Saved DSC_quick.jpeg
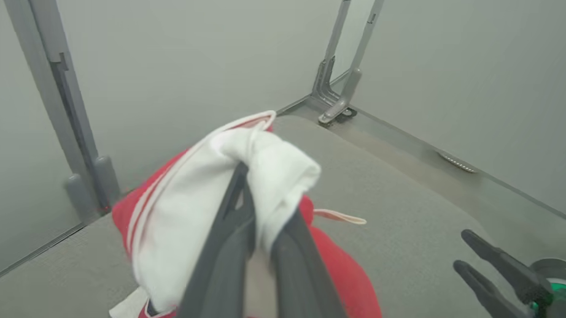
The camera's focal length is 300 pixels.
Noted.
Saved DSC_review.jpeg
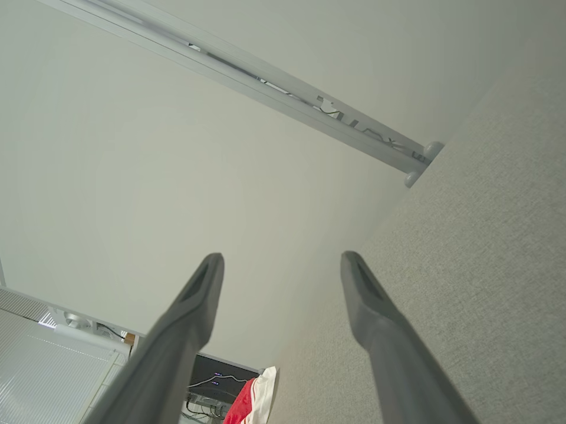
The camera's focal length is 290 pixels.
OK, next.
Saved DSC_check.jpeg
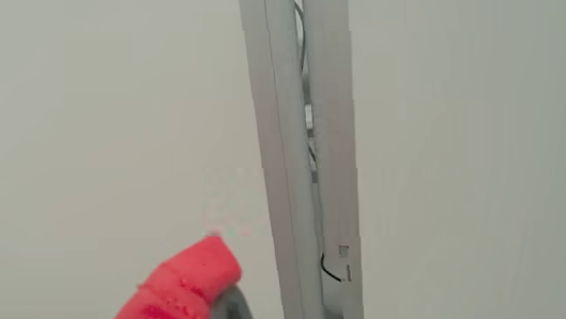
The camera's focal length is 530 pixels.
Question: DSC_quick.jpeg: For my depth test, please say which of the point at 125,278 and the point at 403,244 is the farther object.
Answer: the point at 403,244

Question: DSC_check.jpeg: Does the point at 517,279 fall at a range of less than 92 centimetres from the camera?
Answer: yes

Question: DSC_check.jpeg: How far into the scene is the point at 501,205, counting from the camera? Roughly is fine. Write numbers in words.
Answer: thirty-seven centimetres

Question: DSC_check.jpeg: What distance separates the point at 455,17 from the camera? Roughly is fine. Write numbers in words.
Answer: thirty-four centimetres

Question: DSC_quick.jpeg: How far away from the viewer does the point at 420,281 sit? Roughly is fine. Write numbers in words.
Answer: forty-seven centimetres

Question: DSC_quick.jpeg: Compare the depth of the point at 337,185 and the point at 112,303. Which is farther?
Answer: the point at 337,185

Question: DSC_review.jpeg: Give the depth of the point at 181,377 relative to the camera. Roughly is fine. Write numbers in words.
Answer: seven centimetres

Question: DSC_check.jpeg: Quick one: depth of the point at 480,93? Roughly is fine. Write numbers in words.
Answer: thirty-five centimetres

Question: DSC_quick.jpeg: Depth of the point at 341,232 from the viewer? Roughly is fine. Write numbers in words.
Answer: fifty centimetres

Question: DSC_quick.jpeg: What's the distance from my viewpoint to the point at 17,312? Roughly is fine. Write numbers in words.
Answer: thirty-one centimetres

